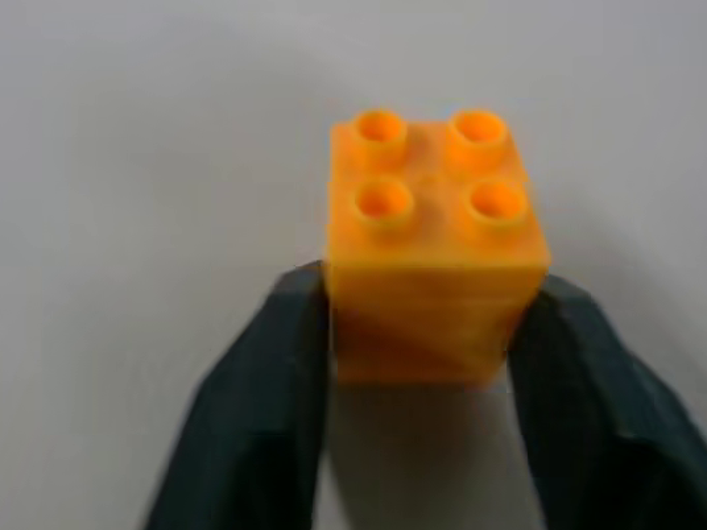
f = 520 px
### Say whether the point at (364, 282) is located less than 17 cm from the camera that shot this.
Yes.

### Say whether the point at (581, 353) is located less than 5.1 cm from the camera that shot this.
No.

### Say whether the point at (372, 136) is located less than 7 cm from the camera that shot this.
No.

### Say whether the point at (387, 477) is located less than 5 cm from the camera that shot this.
No.

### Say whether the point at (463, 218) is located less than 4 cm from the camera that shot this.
No.

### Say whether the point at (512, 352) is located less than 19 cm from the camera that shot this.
Yes.

